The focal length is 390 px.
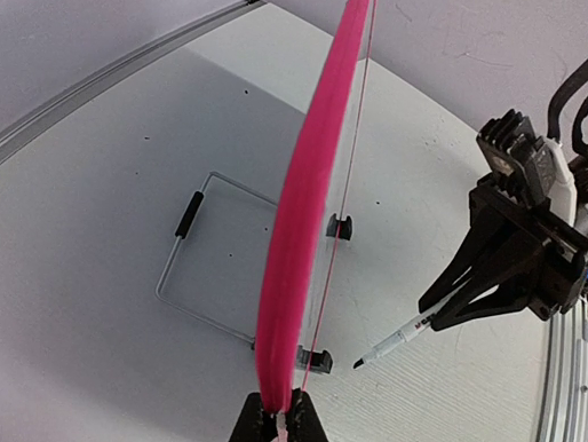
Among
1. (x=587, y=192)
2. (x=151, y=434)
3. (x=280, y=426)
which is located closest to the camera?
(x=280, y=426)

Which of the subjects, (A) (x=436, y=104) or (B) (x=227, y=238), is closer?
(B) (x=227, y=238)

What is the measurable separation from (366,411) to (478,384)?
156 mm

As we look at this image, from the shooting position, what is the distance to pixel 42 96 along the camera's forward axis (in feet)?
1.353

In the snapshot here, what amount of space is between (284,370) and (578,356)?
60.4 centimetres

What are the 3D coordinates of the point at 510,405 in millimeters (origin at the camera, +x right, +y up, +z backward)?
(266, -227, -392)

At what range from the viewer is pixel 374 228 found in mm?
470

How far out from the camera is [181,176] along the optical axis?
41.8 cm

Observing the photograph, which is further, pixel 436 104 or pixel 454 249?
pixel 436 104

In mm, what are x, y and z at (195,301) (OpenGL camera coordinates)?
(-91, -75, -347)

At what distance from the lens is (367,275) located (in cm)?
42.8

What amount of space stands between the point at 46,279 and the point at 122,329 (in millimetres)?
87

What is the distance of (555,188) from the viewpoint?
199 mm

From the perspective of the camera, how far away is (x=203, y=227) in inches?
15.47

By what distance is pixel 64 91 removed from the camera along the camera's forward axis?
44.0cm

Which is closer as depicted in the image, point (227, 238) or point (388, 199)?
point (227, 238)

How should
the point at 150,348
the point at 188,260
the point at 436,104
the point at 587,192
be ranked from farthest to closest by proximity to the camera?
the point at 436,104
the point at 188,260
the point at 150,348
the point at 587,192

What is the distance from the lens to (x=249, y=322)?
0.355 meters

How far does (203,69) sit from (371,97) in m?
0.286

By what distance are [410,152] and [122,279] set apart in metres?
0.452

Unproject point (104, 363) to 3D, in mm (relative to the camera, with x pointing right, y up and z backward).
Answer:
(-158, -121, -287)

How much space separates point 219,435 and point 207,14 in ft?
2.238

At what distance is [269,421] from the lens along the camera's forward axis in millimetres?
79
